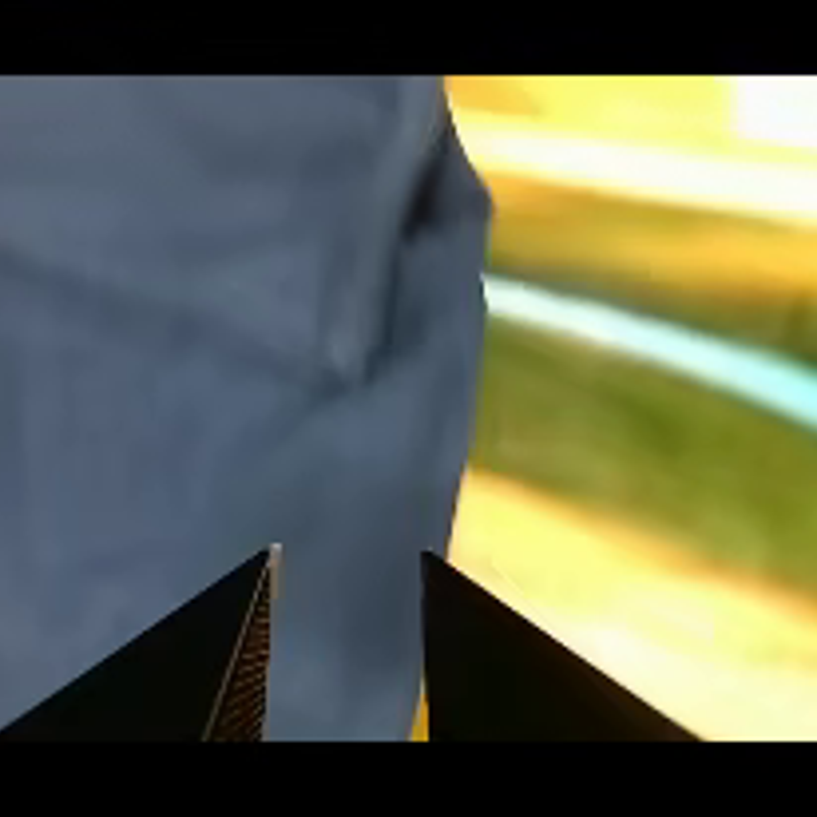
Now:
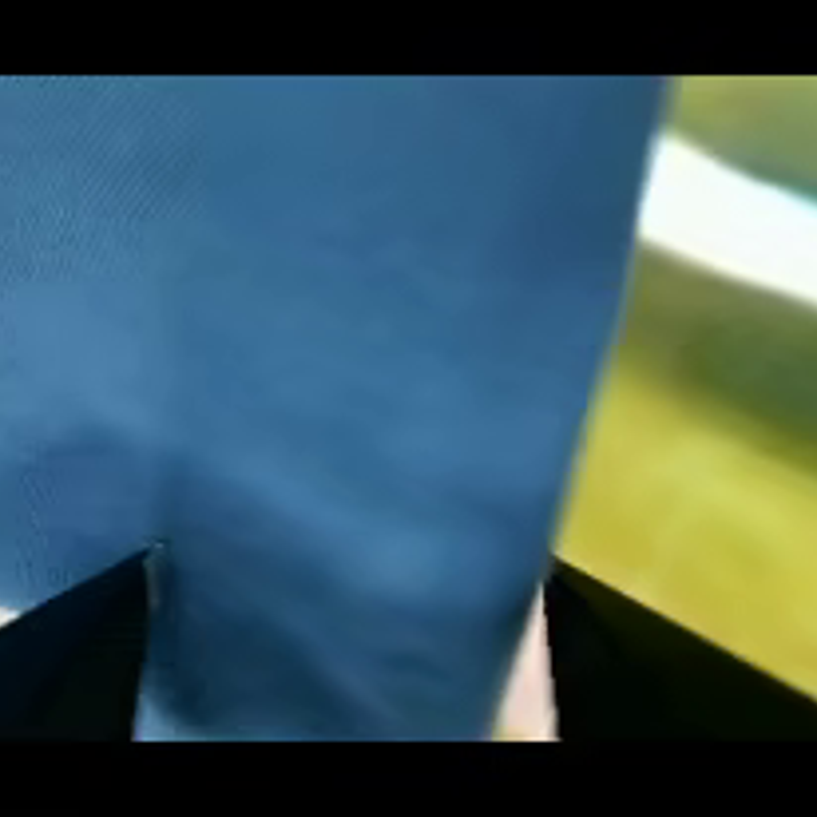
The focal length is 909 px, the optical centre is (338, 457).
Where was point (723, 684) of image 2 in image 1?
on the gripper
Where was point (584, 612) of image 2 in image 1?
on the gripper
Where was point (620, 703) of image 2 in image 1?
on the gripper
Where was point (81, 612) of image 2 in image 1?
on the gripper
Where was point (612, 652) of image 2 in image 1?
on the gripper
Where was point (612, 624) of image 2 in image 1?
on the gripper
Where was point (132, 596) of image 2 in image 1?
on the gripper
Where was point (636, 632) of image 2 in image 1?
on the gripper
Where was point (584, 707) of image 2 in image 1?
on the gripper
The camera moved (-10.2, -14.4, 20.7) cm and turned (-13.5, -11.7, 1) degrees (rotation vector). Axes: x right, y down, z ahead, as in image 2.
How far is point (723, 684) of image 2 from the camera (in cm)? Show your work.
Same point in image 1: it moves with the camera, so can't triangulate
Estimated depth ~ 13.6 cm
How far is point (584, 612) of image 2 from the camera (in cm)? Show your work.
Same point in image 1: it moves with the camera, so can't triangulate
Estimated depth ~ 16.7 cm
